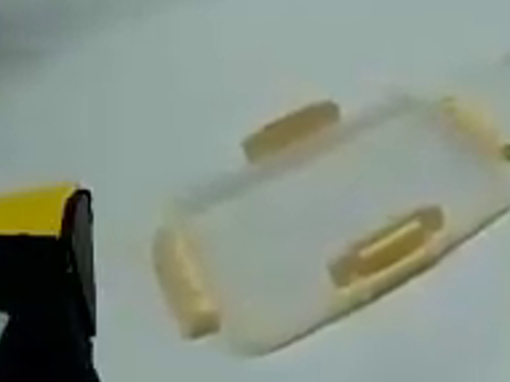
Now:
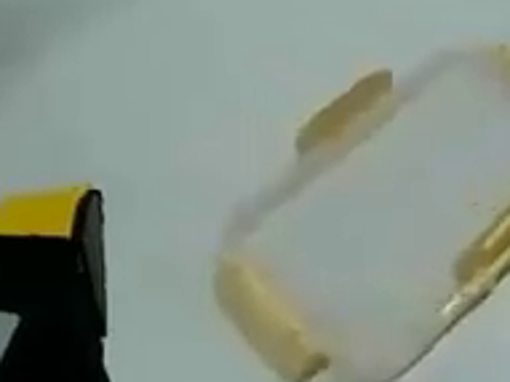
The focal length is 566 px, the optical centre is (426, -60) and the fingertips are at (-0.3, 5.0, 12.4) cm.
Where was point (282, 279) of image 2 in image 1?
[206, 254]
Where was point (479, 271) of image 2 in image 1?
[357, 277]
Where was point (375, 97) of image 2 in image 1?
[321, 124]
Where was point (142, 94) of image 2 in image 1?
[142, 95]
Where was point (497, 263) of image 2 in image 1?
[380, 275]
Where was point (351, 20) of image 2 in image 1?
[330, 59]
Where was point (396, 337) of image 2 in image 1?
[284, 319]
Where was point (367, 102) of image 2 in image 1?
[314, 127]
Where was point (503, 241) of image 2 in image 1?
[383, 257]
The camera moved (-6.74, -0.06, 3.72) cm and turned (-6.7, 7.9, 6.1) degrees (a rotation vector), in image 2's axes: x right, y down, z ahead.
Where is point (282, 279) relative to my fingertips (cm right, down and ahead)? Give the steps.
In image 1: (206, 254)
Lens distortion: too large to triangulate
Depth ≈ 20.9 cm
Right of the camera ≈ -6.3 cm
Down from the camera ≈ 14.8 cm
Offset = (right, down, depth) - fingertips = (-6.3, 14.8, 20.9) - (-0.3, 5.0, 12.4) = (-6.0, 9.8, 8.5) cm
Between the fingers? no
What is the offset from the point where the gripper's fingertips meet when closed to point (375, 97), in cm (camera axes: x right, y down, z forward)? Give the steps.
In image 1: (321, 124)
Lens distortion: large, but it has little effect on this depth
Without the rotation = (321, 124) rotated by (6.7, -7.9, -6.1) degrees = (260, 72)
Disparity in x = 260 - 375 = -115 px
Pixels from centre = 260 - 426 = -166 px
Depth = (focal length · move right - pixels from centre · move ahead) / disparity = (566 · (-6.74) - (-166) · 3.72) / (-115) = (-3814.84 - (-617.52)) / (-115) = -3197.32 / (-115) = 27.8 cm
Right of the camera ≈ -2.6 cm
Down from the camera ≈ 7.9 cm
Offset = (right, down, depth) - fingertips = (-2.6, 7.9, 27.8) - (-0.3, 5.0, 12.4) = (-2.3, 2.9, 15.4) cm
Between the fingers? no
